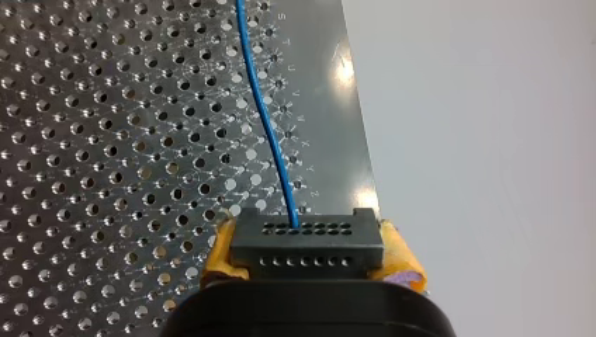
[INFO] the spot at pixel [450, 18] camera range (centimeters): 35.8
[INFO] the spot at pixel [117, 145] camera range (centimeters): 31.1
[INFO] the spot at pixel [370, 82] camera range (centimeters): 34.8
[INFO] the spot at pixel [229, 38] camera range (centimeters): 32.3
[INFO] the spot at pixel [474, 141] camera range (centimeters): 36.1
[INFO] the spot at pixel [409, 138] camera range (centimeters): 35.3
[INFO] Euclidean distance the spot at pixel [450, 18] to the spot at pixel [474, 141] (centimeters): 10.5
